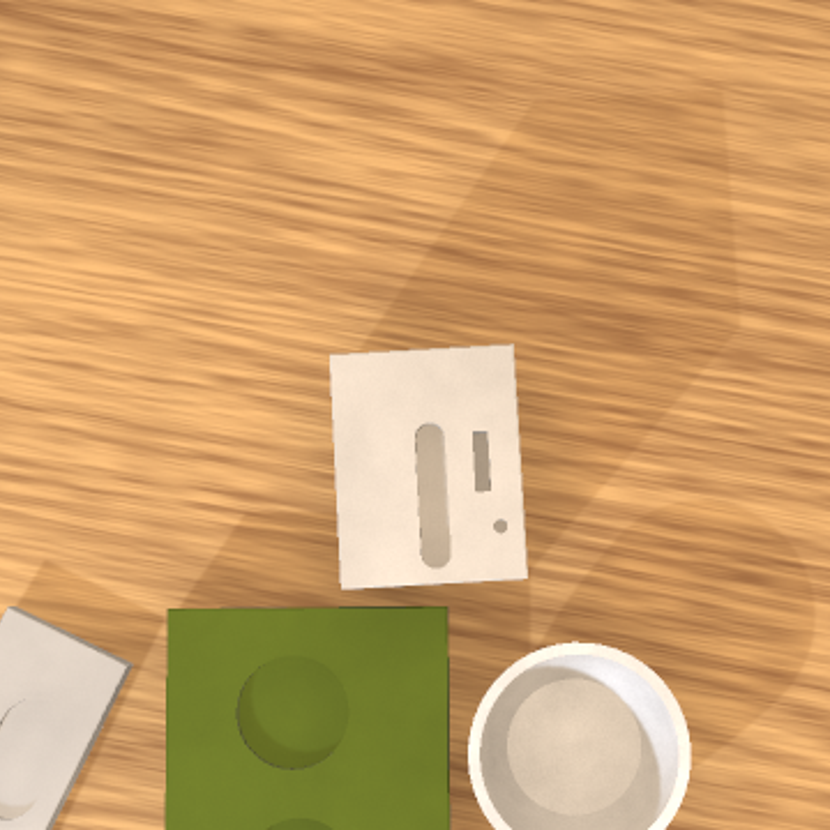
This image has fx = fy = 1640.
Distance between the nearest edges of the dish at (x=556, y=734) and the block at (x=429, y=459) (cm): 3 cm
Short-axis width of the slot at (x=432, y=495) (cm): 1 cm
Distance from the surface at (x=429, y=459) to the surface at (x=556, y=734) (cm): 13 cm
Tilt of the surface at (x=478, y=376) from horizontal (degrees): 0 degrees
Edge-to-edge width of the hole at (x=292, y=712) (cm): 4 cm
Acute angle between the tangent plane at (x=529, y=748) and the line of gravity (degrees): 90 degrees
